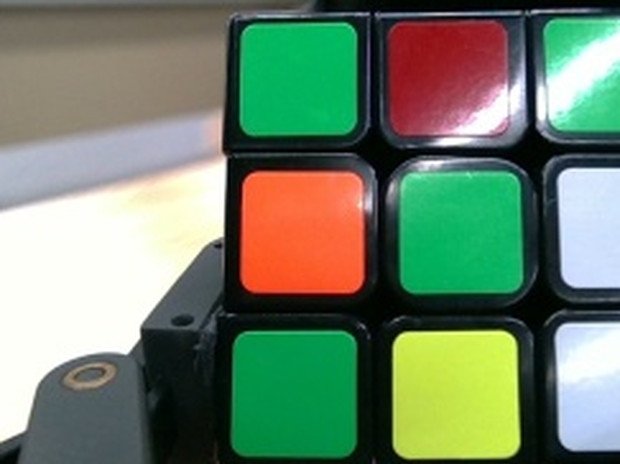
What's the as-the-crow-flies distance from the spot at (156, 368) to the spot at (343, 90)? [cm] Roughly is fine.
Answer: 5
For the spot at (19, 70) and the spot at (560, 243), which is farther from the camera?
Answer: spot at (19, 70)
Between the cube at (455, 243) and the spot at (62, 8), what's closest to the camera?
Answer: cube at (455, 243)
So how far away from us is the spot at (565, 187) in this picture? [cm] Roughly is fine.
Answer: 7
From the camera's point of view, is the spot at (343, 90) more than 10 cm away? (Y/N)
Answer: N.
